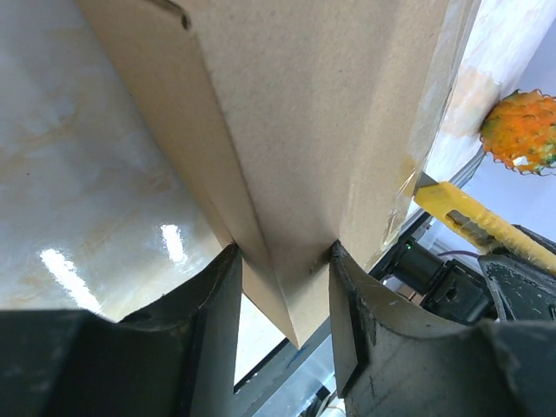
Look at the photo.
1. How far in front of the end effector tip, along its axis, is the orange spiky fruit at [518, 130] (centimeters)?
28.3 cm
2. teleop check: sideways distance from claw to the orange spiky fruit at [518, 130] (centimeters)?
30.4 cm to the right
